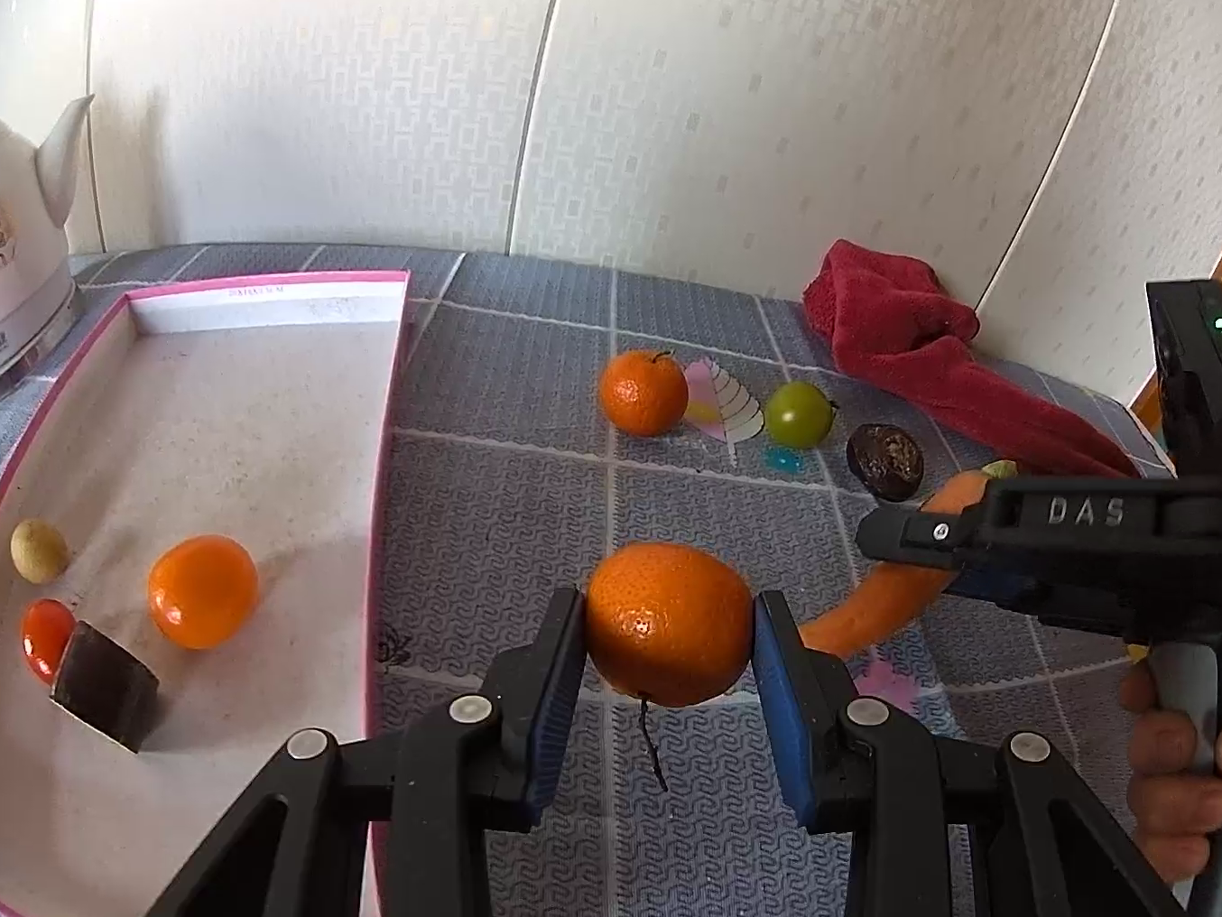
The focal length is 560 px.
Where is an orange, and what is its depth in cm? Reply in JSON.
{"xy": [668, 612], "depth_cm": 10.6}
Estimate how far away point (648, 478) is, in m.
0.235
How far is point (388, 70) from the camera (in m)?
0.251
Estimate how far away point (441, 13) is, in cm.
23.3
